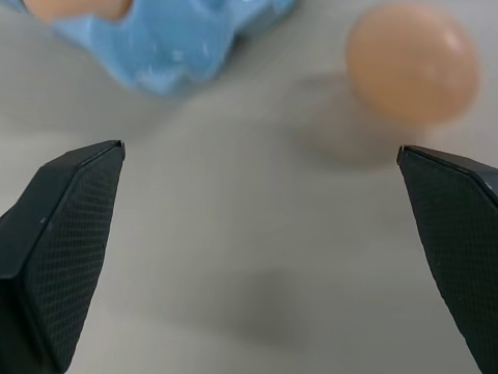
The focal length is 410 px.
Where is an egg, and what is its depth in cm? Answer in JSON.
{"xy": [412, 57], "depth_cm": 13.6}
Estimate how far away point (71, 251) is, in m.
0.070
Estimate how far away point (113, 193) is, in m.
0.097
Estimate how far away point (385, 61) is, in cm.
14.2
